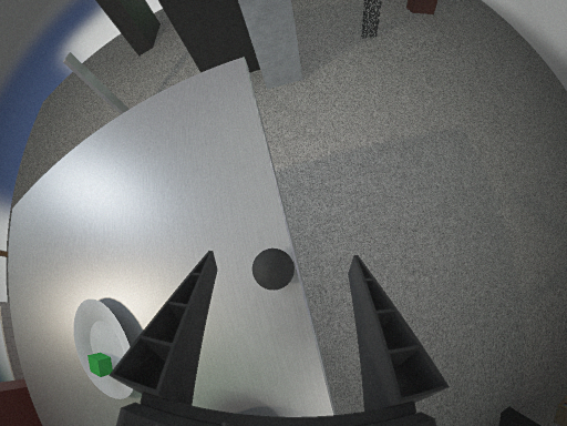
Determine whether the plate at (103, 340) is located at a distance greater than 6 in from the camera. Yes
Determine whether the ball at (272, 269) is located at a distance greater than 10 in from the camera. No
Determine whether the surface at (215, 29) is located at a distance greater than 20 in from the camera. Yes
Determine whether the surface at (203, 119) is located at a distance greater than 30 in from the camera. No
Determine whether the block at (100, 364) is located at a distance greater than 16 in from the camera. No
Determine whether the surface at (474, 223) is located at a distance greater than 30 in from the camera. Yes
